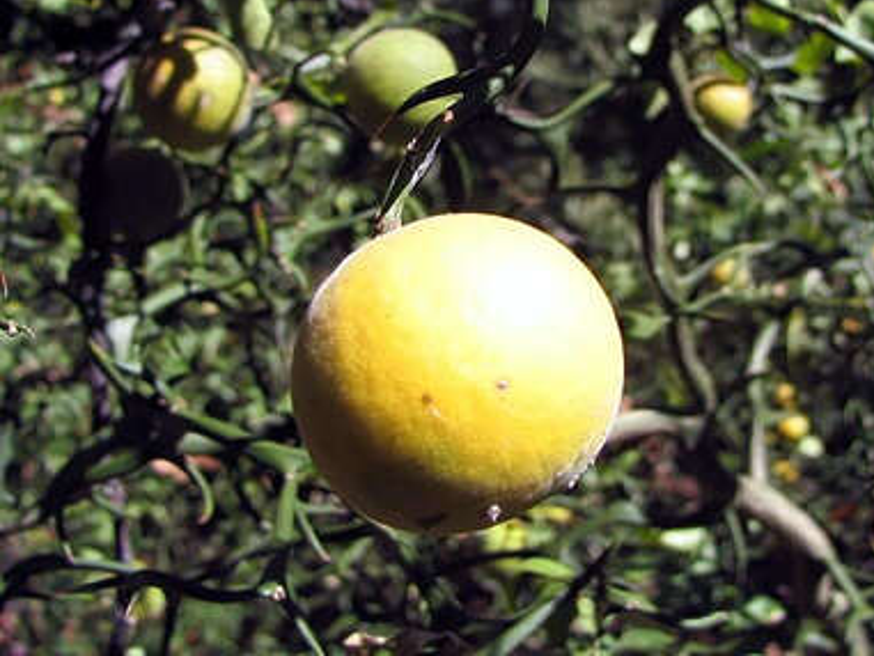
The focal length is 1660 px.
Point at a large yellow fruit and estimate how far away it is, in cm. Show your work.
Position in the image: (457, 372)
Edges: (310, 450), (604, 294)
Apparent size = sqrt((604 - 310)^2 + (450 - 294)^2) = 333 px
Physical size ≈ 5.1 cm
Distance = focal length * physical size / apparent size = 1660 * 5.1 / 333 = 25.4 cm
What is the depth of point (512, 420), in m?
0.253
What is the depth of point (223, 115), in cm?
41.3
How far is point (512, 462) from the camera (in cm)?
25.6
